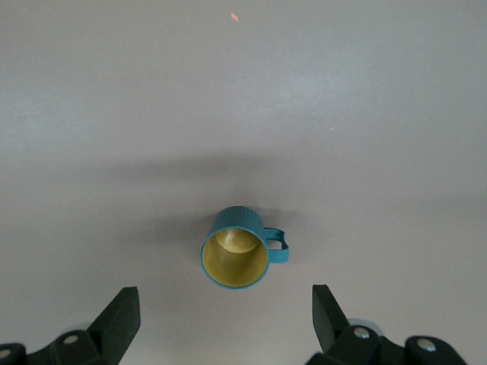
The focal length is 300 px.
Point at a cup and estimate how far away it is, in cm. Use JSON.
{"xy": [237, 256], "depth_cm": 43.4}
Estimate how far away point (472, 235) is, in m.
0.43
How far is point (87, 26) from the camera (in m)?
0.39
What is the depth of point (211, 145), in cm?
41.7
